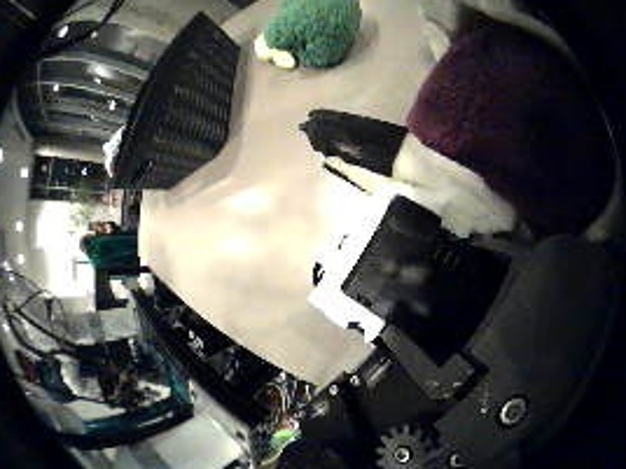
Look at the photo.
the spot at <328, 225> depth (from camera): 0.163 metres
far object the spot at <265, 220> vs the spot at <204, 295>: the spot at <204, 295>
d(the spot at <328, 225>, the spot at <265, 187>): 0.090 metres
